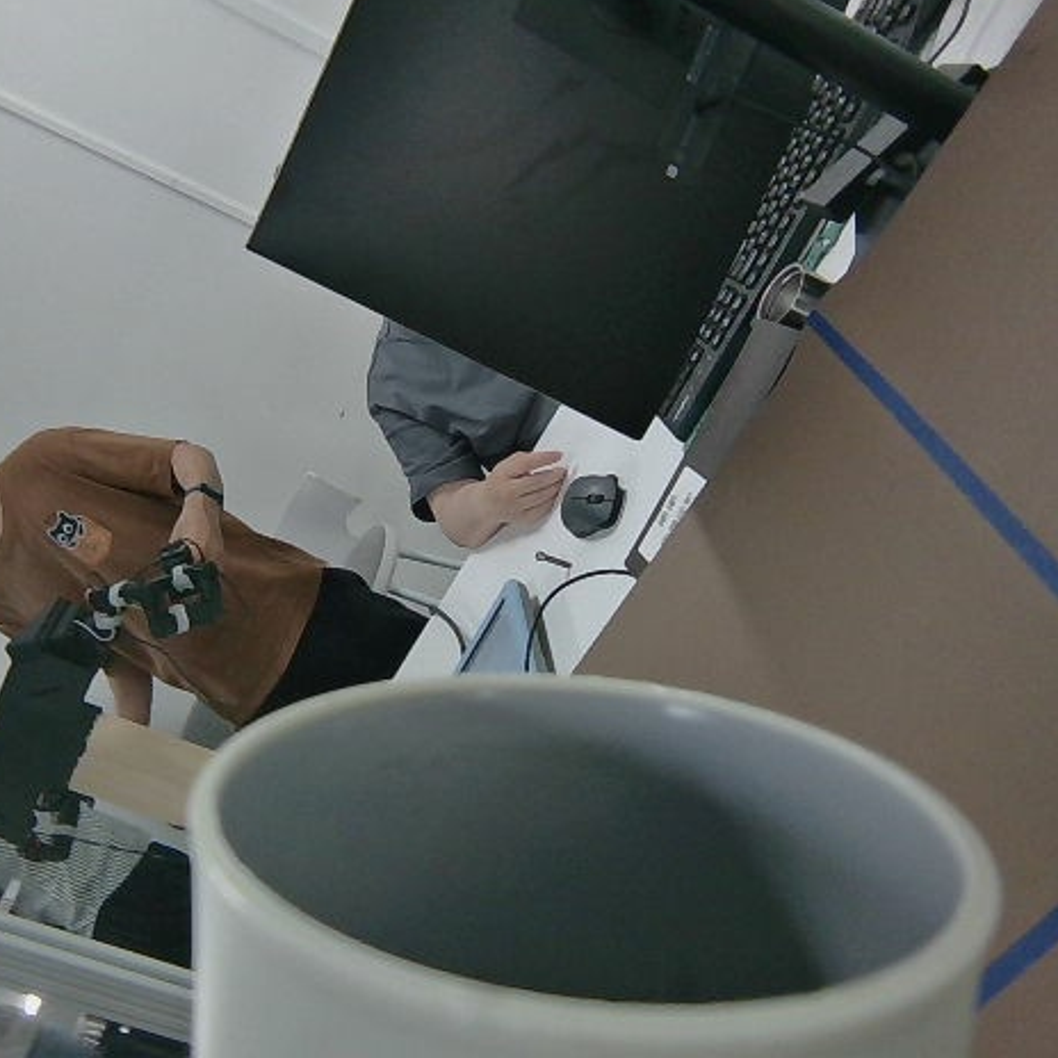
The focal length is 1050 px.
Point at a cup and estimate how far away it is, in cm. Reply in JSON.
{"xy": [484, 865], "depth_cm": 15.4}
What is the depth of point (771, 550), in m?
0.616
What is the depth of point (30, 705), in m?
1.574
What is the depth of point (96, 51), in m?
2.323
